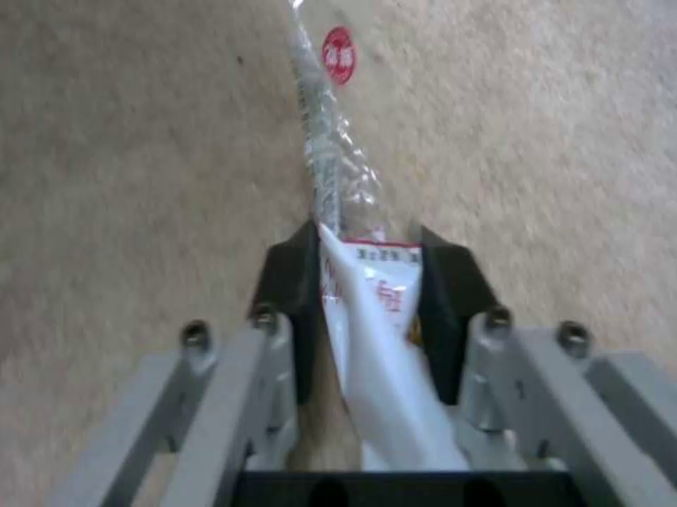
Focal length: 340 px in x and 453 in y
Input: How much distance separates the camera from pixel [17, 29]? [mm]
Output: Pixel [17, 29] sits about 134 mm away.
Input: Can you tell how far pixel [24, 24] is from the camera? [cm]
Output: Pixel [24, 24] sits about 13 cm away.
